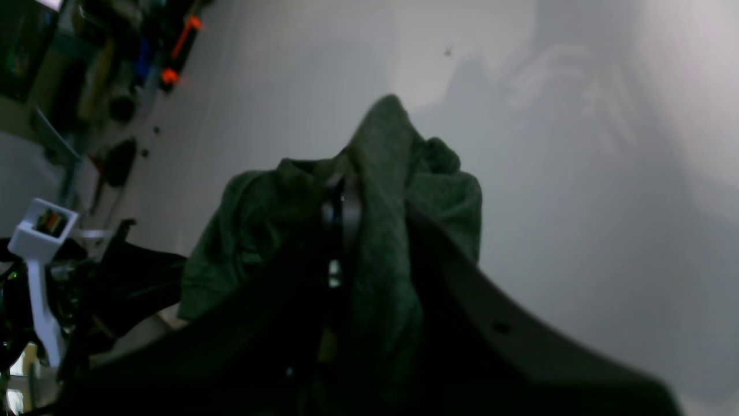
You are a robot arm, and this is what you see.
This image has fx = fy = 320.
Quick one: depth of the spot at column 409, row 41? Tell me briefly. The z-distance from the camera to the spot at column 409, row 41 is 240 mm.
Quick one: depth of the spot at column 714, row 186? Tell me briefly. The z-distance from the camera to the spot at column 714, row 186 is 125 mm.
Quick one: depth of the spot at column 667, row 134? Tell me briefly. The z-distance from the camera to the spot at column 667, row 134 is 137 mm.
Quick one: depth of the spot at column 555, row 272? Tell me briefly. The z-distance from the camera to the spot at column 555, row 272 is 153 mm.
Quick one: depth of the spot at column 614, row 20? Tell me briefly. The z-distance from the camera to the spot at column 614, row 20 is 157 mm.
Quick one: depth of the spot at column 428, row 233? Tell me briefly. The z-distance from the camera to the spot at column 428, row 233 is 88 mm.
